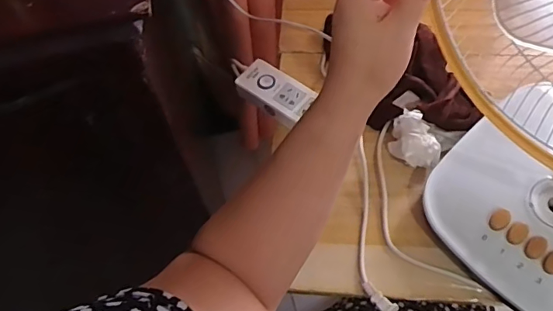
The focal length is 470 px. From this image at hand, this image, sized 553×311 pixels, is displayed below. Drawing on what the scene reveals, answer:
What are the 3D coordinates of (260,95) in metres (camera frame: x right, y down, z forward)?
(-0.022, -0.083, 0.637)

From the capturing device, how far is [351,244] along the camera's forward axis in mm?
553

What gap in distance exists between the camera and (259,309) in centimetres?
39.9

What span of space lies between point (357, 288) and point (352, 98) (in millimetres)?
279

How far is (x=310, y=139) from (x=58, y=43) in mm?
203

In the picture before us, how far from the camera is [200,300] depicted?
343 millimetres

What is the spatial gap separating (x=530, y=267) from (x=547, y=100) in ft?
0.861

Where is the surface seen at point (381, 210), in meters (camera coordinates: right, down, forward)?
(0.127, 0.067, 0.568)

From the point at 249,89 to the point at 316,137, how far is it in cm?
31.1

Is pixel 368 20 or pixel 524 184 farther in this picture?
pixel 524 184

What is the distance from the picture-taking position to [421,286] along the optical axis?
52.5 cm

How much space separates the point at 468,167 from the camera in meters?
0.532

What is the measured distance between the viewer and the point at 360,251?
548mm

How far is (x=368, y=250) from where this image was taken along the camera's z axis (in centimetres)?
54.9

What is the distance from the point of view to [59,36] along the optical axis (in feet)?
1.108

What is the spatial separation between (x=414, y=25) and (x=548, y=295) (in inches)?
13.02

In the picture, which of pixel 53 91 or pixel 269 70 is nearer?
pixel 53 91

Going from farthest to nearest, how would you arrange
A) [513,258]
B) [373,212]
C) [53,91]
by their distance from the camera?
[373,212] → [513,258] → [53,91]

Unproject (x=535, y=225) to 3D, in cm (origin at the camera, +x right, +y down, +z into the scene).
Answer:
(27.0, 7.3, 48.8)

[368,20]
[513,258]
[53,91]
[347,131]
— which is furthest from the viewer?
[513,258]

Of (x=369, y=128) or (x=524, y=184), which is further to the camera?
(x=369, y=128)

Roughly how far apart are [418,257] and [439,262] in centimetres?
2.4

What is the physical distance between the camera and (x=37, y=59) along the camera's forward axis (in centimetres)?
36.0
